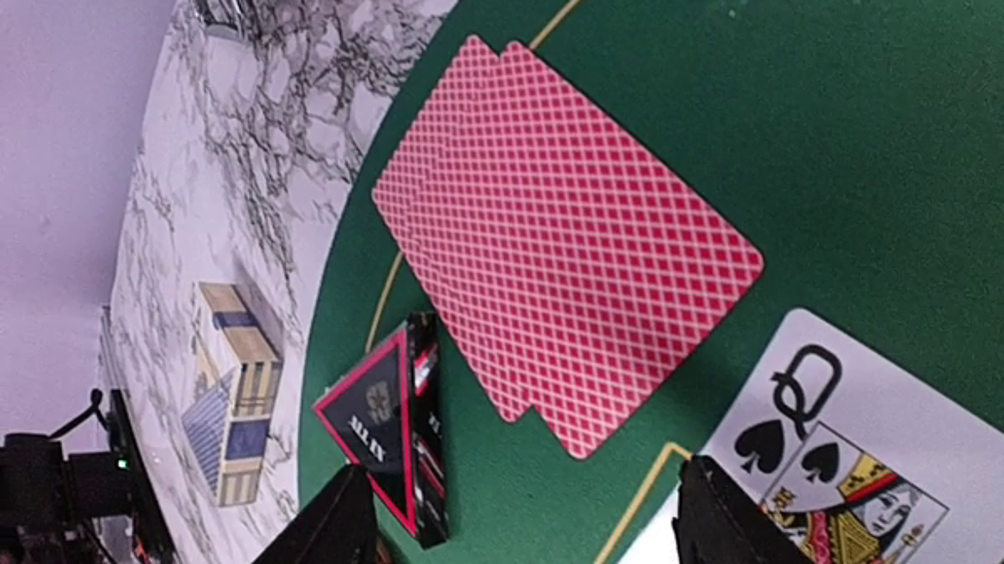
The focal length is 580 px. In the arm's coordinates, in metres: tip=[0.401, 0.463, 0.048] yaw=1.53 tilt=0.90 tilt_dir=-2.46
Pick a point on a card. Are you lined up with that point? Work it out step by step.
Card: at (872, 469)
Going straight down, the gripper lands at: (619, 455)
Error right in the picture ≈ 0.055 m
Error up in the picture ≈ 0.001 m
Picture right, in the arm's axes = (cos(yaw), sin(yaw)) = (cos(1.53), sin(1.53)) = (0.041, 0.999)
Picture up, in the arm's axes = (-sin(yaw), cos(yaw)) = (-0.999, 0.041)
Move = error right * picture right + error up * picture up = 0.055 * (0.041, 0.999) + 0.001 * (-0.999, 0.041) = (0.001, 0.055) m
Target = tip + move = (0.401, 0.463) + (0.001, 0.055) = (0.402, 0.518) m
Length of the move = sqrt(0.001^2 + 0.055^2) = 0.055 m
Lined up (within 0.02 m)? 0.055 >= 0.02, so no
